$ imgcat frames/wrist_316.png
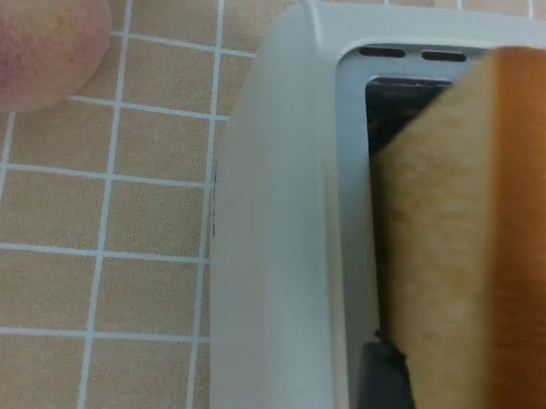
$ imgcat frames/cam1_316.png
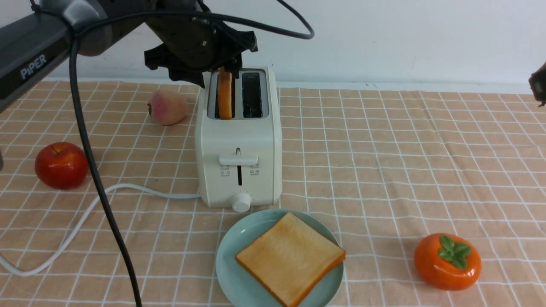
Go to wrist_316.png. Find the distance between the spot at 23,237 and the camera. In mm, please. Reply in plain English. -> That's 296 mm.
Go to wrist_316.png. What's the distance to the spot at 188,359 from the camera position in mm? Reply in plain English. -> It's about 296 mm away.
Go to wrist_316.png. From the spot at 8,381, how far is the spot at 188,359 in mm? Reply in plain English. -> They're about 77 mm apart.
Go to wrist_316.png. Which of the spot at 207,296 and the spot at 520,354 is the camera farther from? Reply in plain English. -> The spot at 207,296, I'd say.
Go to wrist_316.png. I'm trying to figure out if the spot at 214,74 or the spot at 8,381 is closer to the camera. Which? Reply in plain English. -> The spot at 8,381 is closer to the camera.
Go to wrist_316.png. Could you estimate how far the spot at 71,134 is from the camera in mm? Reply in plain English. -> Looks like 313 mm.
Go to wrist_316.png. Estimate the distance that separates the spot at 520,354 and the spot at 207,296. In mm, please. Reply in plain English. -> I get 207 mm.
